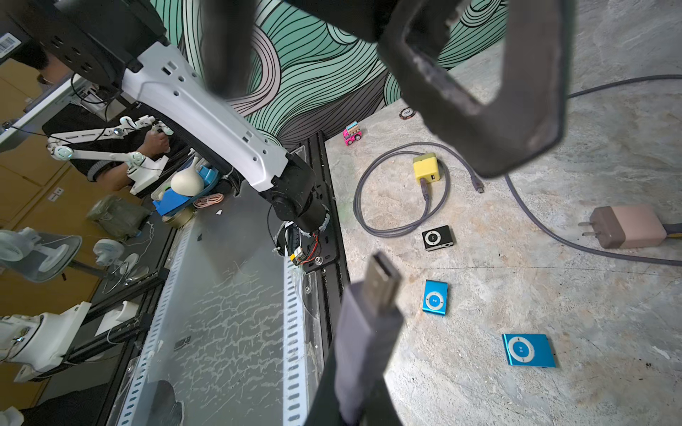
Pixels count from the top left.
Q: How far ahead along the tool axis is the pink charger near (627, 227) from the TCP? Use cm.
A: 16.5
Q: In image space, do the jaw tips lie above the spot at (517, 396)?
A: yes
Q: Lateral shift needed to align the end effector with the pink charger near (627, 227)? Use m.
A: 0.304 right
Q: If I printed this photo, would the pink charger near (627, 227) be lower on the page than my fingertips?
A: no
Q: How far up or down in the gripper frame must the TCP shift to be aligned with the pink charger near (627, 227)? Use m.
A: 0.044 down
